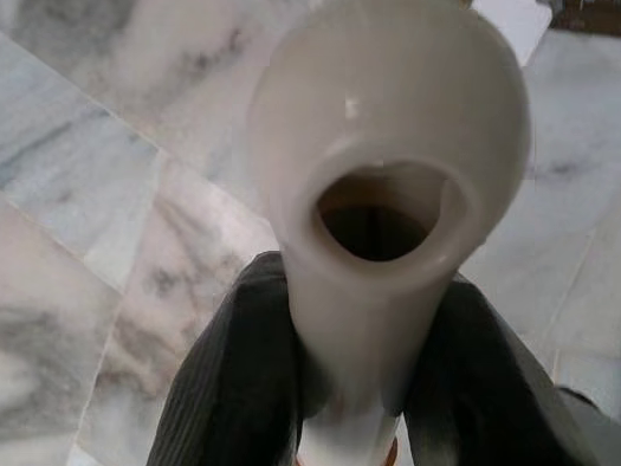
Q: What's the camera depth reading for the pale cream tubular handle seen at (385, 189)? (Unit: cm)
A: 6.1 centimeters.
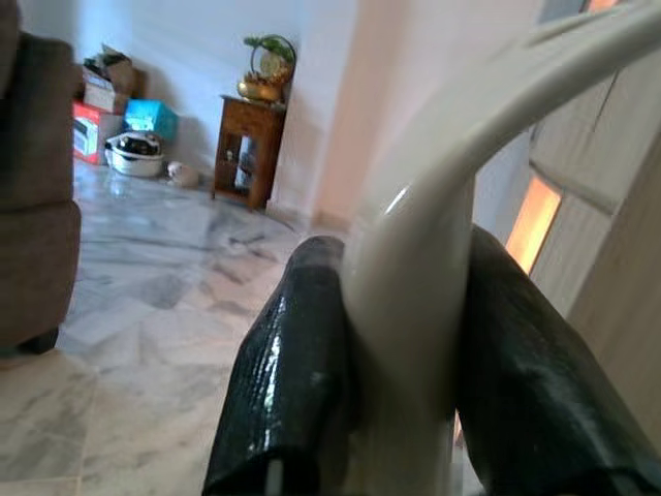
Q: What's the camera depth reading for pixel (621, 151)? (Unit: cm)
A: 82.3 centimeters.
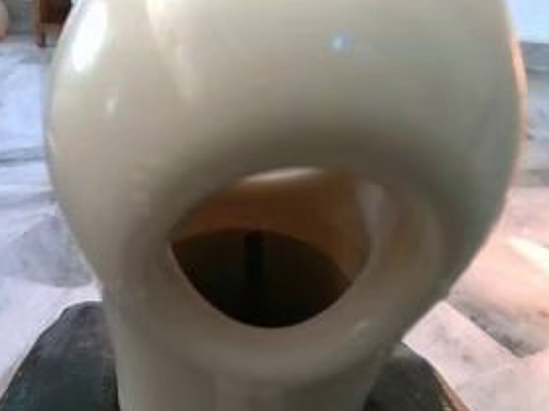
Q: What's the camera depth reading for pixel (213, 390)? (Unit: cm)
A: 5.9 centimeters.
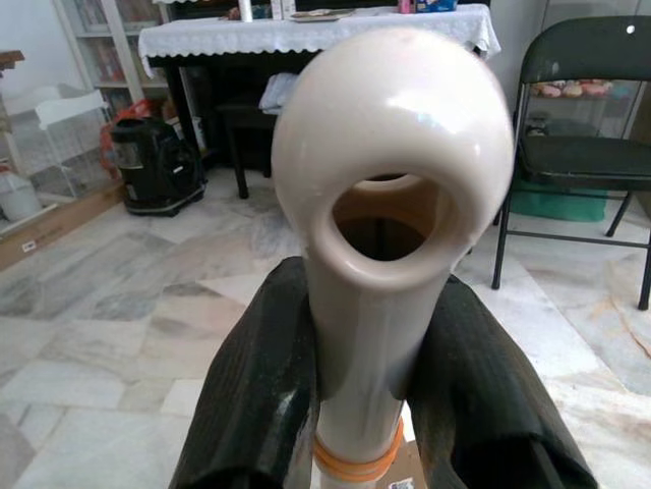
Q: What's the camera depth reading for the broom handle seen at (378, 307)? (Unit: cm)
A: 6.2 centimeters.
